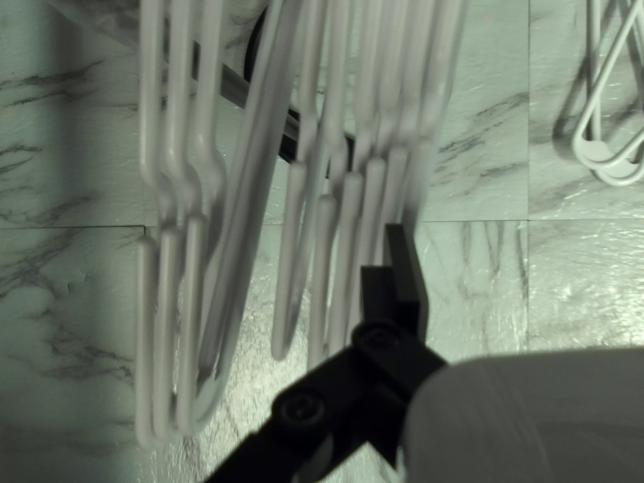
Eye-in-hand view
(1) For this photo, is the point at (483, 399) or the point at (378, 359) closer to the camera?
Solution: The point at (483, 399).
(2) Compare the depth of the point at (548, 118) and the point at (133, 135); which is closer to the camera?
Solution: The point at (548, 118).
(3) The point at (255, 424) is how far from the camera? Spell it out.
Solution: Forty-one centimetres.
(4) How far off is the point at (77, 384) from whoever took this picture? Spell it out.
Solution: Forty-four centimetres.
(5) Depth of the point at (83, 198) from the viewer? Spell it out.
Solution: Forty-three centimetres.
